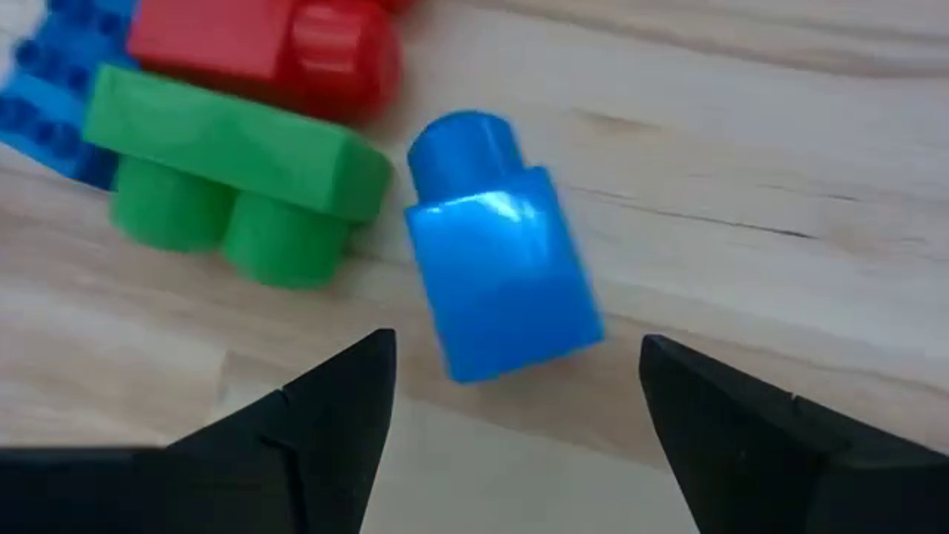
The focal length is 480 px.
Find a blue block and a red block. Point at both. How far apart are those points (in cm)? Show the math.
Blue block: at (512, 303), depth ~ 9.7 cm
Red block: at (298, 54), depth ~ 11.2 cm
Gap in the image plane ~ 7.5 cm
Depth gap = 11.2 - 9.7 = 1.5 cm
Straight-line distance = sqrt(gap in the image plane**2 + depth gap**2) = sqrt(7.5**2 + 1.5**2) = 7.6 cm
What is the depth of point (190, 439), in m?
0.060
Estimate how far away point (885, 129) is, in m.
0.125
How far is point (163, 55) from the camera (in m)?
0.112
